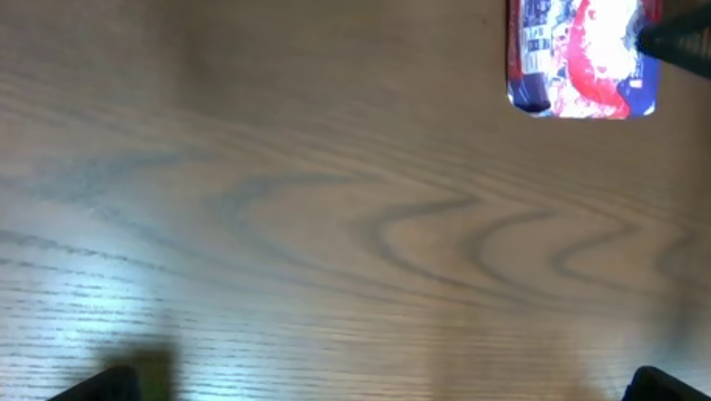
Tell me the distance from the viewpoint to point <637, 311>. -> 511 mm.
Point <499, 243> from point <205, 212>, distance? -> 248 mm.
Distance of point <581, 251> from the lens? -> 474 mm.
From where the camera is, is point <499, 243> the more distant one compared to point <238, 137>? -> Yes.
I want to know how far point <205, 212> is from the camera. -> 352 mm.
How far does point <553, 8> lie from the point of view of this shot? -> 378 mm.
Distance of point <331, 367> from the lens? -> 397 mm.
